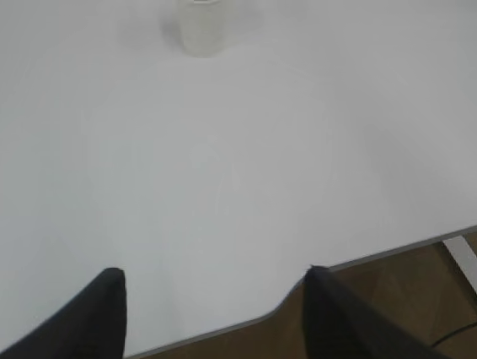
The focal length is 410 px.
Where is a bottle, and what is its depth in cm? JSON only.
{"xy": [200, 17], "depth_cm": 45.9}
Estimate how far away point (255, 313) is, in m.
0.34
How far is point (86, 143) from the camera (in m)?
0.44
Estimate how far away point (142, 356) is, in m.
0.33
